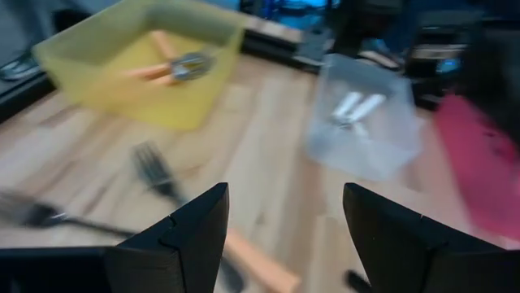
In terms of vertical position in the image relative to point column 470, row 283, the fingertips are further up.
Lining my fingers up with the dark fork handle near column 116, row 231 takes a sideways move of 13.8 cm left.
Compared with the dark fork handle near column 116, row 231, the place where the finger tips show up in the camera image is higher.
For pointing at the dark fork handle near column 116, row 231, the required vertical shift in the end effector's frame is down.
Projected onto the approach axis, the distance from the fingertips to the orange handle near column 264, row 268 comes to 7.8 cm.
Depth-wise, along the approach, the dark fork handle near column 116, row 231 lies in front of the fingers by 9.3 cm.
